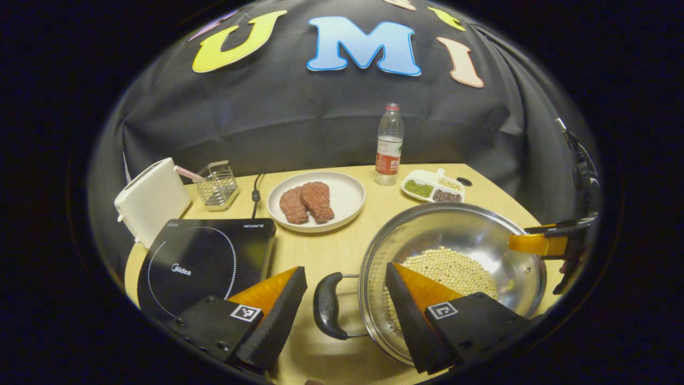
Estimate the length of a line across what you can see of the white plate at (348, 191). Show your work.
Real size ≈ 21.4 cm
Edge pixels: (267, 202), (364, 202)
Apparent size = 364 - 267 = 97 px
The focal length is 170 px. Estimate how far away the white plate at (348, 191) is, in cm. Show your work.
Distance = focal length × real size / apparent size = 170 × 21.4 / 97 = 37.5 cm
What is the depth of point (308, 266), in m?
0.244
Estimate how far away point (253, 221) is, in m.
0.261
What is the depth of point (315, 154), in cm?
52.8
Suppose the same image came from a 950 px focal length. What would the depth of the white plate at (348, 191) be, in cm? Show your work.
Distance = focal length × real size / apparent size = 950 × 21.4 / 97 = 209.6 cm
